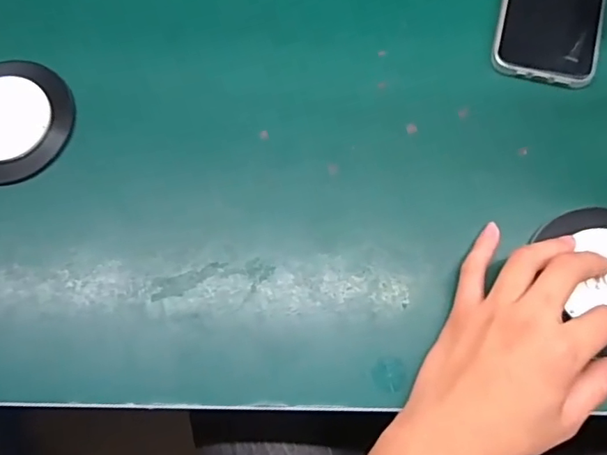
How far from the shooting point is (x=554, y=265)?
0.32 metres

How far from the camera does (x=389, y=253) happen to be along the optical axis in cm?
37.0

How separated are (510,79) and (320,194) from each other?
16.7 cm

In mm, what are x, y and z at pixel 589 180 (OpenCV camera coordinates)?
(206, -34, 385)

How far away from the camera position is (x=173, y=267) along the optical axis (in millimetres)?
372

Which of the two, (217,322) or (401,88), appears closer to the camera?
(217,322)

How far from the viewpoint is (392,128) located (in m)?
0.39

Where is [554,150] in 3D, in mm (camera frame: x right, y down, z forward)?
(182, -56, 386)

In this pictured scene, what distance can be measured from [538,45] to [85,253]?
36.7 centimetres

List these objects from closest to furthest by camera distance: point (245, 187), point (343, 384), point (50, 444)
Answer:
point (343, 384) → point (245, 187) → point (50, 444)

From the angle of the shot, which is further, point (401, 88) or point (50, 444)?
point (50, 444)

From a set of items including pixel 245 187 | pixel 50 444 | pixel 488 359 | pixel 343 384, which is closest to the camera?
pixel 488 359

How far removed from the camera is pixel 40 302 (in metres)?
0.36

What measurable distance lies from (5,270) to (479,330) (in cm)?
31.9

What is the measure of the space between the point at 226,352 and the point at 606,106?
1.064 ft

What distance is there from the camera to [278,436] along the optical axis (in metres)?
0.48

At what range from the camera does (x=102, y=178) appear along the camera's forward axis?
393 millimetres

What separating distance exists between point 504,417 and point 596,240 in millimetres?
141

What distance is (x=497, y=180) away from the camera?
0.38 metres

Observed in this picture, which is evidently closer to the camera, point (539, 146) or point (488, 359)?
point (488, 359)

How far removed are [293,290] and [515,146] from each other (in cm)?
19.0

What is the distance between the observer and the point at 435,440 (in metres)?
0.29

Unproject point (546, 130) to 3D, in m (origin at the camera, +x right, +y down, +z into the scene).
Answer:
(0.177, -0.070, 0.387)
